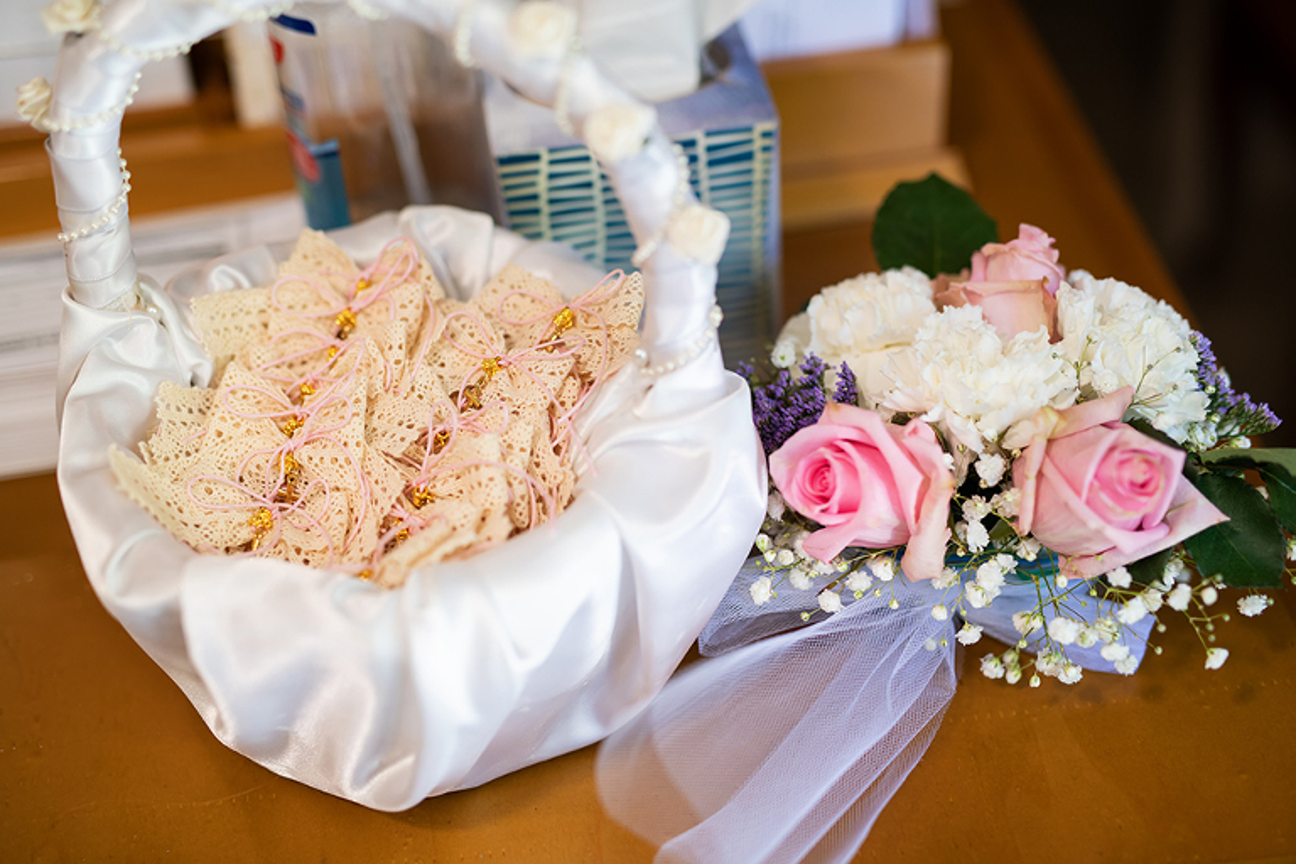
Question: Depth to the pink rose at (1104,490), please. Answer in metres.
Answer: About 0.45 m

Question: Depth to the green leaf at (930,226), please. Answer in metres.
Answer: About 0.60 m

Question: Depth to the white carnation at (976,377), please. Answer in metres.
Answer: About 0.47 m

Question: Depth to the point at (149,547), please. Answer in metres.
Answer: About 0.44 m

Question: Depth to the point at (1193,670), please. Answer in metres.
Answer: About 0.52 m

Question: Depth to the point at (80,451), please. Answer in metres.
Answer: About 0.47 m

